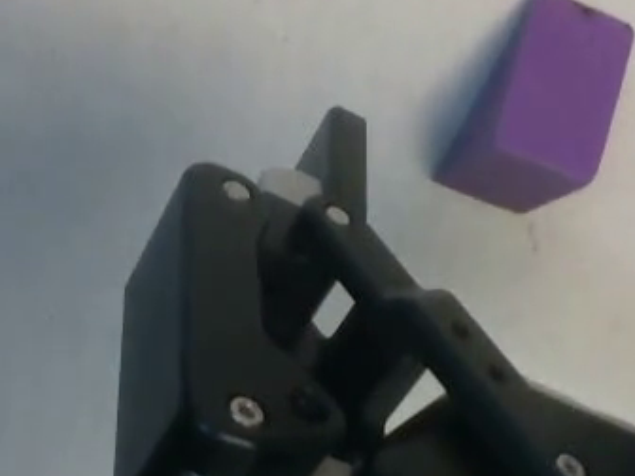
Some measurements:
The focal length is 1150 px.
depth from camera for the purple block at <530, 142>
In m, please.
0.282
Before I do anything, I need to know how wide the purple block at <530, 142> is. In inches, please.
1.3
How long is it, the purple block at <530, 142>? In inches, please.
2.2
